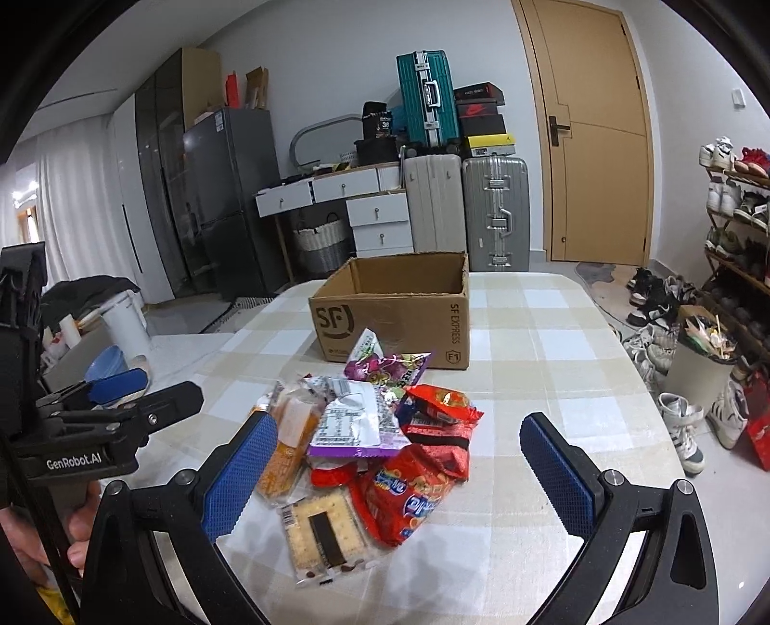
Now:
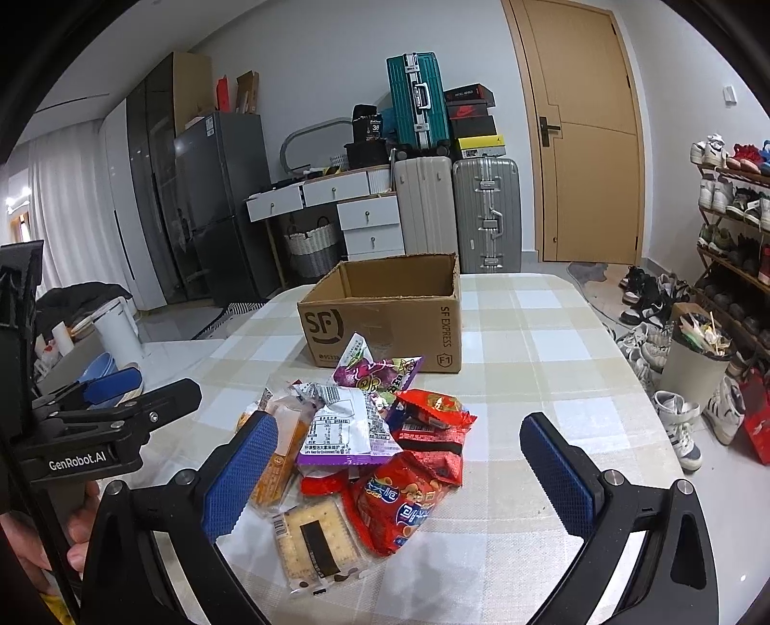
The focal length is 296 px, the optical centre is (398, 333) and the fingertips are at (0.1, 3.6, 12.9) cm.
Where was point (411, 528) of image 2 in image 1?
[418, 520]
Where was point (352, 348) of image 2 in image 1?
[363, 343]
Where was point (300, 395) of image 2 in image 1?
[311, 388]
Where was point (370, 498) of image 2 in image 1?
[378, 490]
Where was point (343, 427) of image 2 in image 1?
[354, 420]
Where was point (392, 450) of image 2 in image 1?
[401, 443]
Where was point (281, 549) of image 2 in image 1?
[289, 539]
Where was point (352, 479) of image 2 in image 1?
[361, 471]
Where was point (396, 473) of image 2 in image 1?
[405, 465]
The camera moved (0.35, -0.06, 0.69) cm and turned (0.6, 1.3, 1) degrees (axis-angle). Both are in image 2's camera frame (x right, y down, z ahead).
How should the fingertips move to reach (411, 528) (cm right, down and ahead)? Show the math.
Same point in image 1: (418, 520)
Lens distortion: too large to triangulate
Depth ≈ 19.1 cm
Right of the camera ≈ 1.0 cm
Down from the camera ≈ 15.0 cm
From the fingertips = (right, down, depth) - fingertips = (1.0, 15.0, 19.1) - (0.1, 3.6, 12.9) = (0.9, 11.4, 6.2) cm
Is that point where the fingertips would close? no
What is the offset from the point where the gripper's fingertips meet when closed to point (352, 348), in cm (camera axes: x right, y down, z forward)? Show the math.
Same point in image 1: (363, 343)
Lens distortion: small
With the camera's turn undone = (363, 343) rotated by (-0.6, -1.3, -1) degrees = (356, 347)
Parallax in x = 356 - 352 = 4 px, too small to triangulate
Depth ≈ 29.9 cm
Right of the camera = (x - centre x) · depth / focal length = (352 - 398) · 29.9 / 296 = -4.6 cm
Down from the camera = (y - centre y) · depth / focal length = (348 - 333) · 29.9 / 296 = 1.5 cm
From the fingertips = (right, down, depth) - fingertips = (-4.6, 1.5, 29.9) - (0.1, 3.6, 12.9) = (-4.7, -2.1, 17.0) cm
Is that point where the fingertips would close? no
